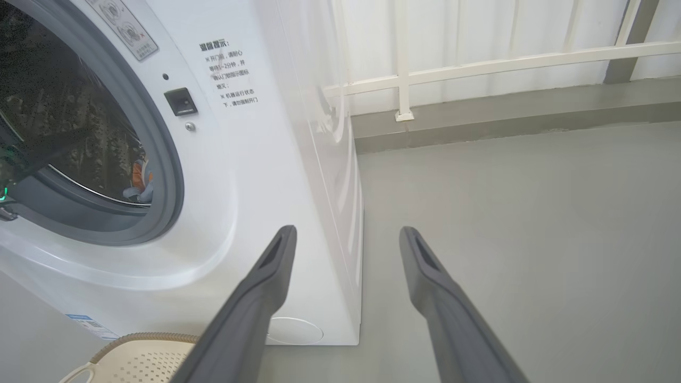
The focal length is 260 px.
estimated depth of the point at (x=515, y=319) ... 0.42 m
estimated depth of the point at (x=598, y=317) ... 0.39 m
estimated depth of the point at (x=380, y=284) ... 0.52 m
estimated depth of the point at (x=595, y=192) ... 0.60 m
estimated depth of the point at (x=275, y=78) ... 0.18 m
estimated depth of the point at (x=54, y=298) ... 0.42 m
